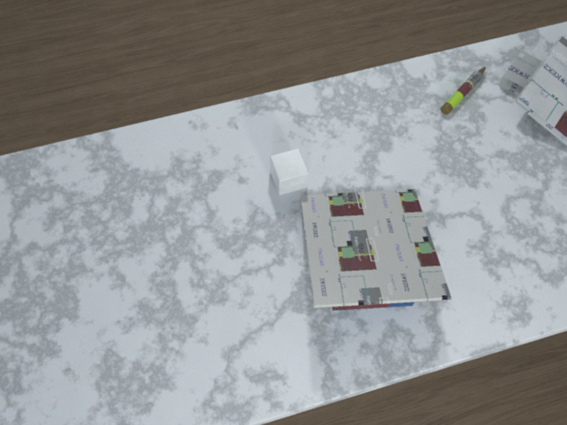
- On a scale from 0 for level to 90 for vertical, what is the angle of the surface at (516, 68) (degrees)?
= 0
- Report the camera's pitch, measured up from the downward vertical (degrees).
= 26
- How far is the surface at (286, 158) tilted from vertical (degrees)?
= 90
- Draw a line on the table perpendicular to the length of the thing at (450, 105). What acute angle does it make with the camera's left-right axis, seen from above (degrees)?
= 41
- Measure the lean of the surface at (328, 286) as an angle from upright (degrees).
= 68
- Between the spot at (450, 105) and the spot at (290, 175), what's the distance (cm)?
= 30.7
